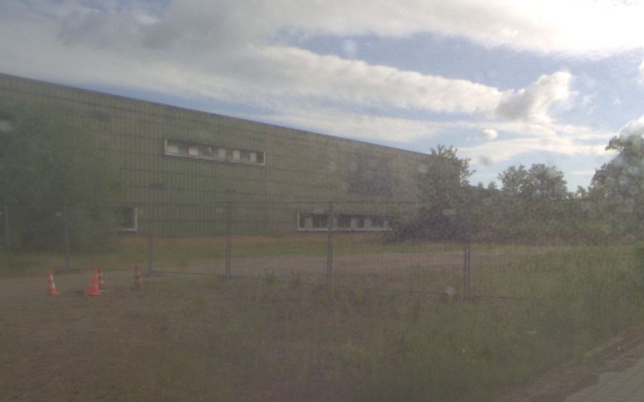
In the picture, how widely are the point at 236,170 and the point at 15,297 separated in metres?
46.1

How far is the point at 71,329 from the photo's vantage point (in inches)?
422

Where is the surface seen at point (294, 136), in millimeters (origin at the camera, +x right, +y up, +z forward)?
(-2339, 5841, 66545)

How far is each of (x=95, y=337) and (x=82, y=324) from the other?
5.60ft

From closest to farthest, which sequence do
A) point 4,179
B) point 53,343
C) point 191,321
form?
point 53,343 < point 191,321 < point 4,179

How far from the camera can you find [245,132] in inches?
2426

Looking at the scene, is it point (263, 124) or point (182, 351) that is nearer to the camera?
point (182, 351)

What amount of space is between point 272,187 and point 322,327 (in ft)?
180

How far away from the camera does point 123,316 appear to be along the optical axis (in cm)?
1201

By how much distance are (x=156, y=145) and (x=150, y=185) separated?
293 cm

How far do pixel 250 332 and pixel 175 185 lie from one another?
158 ft

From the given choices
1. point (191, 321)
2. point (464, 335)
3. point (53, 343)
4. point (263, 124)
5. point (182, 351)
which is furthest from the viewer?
point (263, 124)

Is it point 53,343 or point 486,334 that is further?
point 53,343

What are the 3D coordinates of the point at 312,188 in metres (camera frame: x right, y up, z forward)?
(-0.74, 1.19, 68.37)

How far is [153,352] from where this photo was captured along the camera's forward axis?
8625 millimetres

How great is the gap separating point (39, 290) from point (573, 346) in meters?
12.6

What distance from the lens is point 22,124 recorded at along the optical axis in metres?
29.4

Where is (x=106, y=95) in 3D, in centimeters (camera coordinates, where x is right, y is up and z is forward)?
(-1470, 703, 5119)

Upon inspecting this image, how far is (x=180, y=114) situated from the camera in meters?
56.2

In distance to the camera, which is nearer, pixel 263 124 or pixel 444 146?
pixel 444 146

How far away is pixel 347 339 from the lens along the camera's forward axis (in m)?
9.01

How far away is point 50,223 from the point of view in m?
31.4

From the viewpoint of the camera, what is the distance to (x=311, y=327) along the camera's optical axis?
33.8ft
